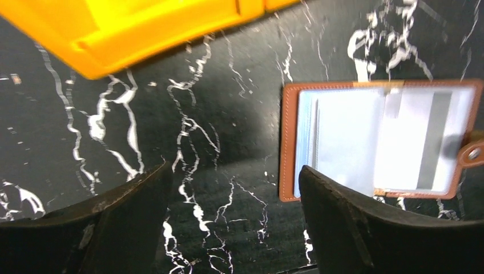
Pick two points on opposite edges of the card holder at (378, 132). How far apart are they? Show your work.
Physical size ≈ 15.3 cm
Edges: (281, 142), (470, 138)
Apparent size = √((470 − 281)² + (142 − 138)²) = 189 px
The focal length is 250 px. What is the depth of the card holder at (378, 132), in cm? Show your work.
Depth = focal length × physical size ÷ apparent size = 250 × 15.3 ÷ 189 = 20.2 cm
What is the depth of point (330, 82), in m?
0.199
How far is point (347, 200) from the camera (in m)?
0.088
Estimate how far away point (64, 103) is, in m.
0.187
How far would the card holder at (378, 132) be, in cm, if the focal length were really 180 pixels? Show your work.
Depth = focal length × physical size ÷ apparent size = 180 × 15.3 ÷ 189 = 14.6 cm
